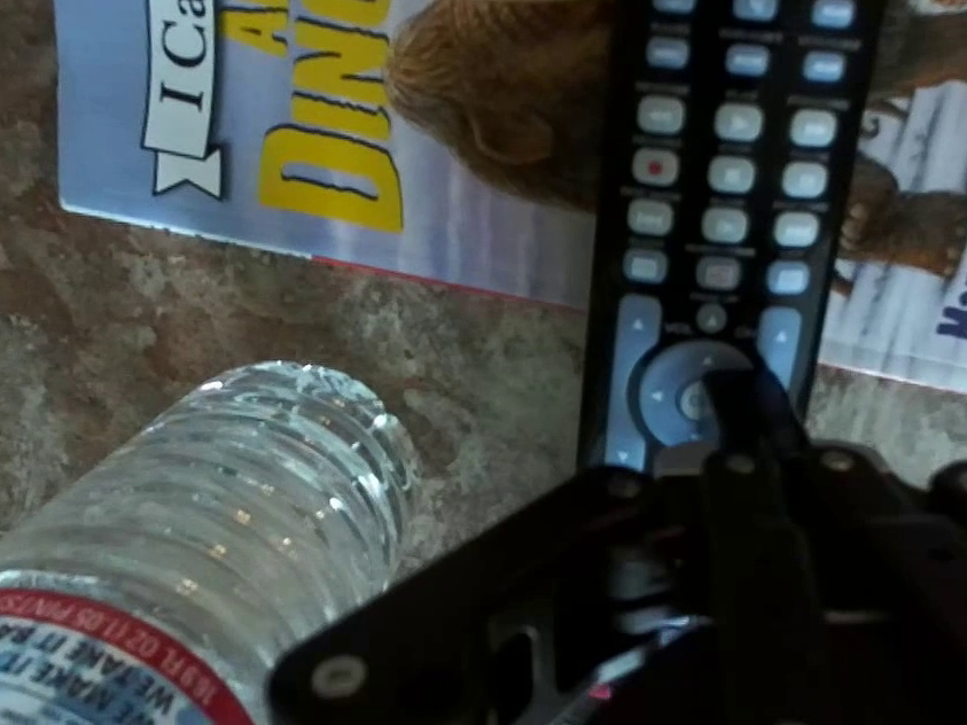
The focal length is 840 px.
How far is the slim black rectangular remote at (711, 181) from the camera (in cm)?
16.0
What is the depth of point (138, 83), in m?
0.191
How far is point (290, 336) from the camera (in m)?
0.210
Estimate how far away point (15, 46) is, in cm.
19.1
